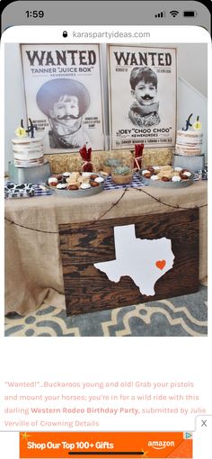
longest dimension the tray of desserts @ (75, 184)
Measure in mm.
374 mm end to end.
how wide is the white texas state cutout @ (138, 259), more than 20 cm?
yes
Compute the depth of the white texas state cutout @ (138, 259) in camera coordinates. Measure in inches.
Close to 103.4 in.
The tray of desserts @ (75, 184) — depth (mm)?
Roughly 2624 mm.
